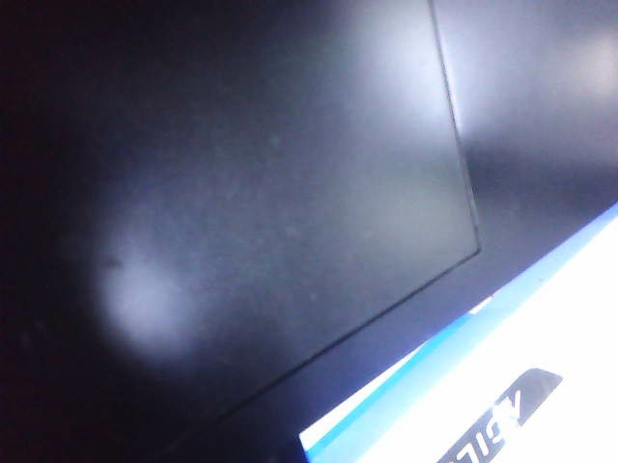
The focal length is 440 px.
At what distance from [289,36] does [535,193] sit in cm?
6.6

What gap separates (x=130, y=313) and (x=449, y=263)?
0.190 feet

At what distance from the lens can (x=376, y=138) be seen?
0.239 ft

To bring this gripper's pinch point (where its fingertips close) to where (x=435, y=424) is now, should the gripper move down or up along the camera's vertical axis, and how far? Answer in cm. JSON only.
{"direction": "down", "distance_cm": 6.2}

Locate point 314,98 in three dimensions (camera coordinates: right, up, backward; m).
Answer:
(0.000, 0.020, -0.066)

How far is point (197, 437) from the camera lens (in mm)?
64

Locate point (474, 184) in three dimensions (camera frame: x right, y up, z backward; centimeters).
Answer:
(3.1, 1.0, -8.7)

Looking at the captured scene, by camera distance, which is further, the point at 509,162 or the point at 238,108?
the point at 509,162

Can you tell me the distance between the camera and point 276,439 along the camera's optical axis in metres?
0.071

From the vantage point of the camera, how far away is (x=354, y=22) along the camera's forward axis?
6.7cm

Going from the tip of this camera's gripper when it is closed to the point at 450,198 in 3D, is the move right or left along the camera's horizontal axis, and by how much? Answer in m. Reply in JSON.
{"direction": "right", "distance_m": 0.034}

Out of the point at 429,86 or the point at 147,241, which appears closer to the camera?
the point at 147,241

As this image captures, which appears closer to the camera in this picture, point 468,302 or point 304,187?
point 304,187

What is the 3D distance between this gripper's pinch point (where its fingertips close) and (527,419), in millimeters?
205

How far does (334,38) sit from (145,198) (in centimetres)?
3.6

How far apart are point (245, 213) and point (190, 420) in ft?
0.100

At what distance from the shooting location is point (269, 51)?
0.061m

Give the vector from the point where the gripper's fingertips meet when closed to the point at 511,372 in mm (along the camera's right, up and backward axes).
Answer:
(120, -42, -157)

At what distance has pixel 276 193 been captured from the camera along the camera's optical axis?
0.065 meters

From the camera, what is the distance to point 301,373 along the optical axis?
7.2 cm

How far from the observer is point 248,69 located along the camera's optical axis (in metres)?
0.060

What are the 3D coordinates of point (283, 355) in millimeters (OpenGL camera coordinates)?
(-5, -19, -69)

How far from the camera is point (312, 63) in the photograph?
6.5cm
